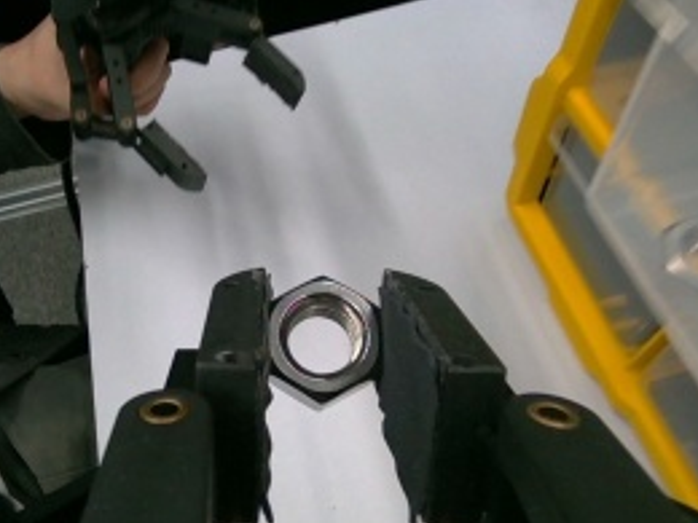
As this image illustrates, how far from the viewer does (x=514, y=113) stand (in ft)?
1.578

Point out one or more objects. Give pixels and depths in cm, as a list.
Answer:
- nut (323,341): 37.3 cm

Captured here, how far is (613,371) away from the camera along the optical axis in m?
0.341

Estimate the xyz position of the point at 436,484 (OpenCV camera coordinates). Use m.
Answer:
(0.011, 0.030, 0.079)

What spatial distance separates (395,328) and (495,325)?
300mm

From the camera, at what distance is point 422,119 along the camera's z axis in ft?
1.570

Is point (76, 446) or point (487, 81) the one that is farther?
point (487, 81)

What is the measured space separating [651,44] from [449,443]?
0.838 feet

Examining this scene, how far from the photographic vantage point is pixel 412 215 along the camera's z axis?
1.407 ft

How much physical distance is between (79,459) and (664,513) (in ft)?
1.428

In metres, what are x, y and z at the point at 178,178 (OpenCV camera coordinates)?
(-0.087, -0.042, 0.288)

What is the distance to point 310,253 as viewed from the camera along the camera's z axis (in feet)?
1.351

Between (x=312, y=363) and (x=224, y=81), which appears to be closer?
(x=312, y=363)

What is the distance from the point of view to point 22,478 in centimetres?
39.2

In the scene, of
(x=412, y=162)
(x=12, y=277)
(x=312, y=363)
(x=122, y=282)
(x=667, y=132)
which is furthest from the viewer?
(x=12, y=277)

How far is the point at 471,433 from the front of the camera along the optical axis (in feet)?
0.255

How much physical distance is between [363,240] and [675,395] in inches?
7.95

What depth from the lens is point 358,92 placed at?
49.5 cm
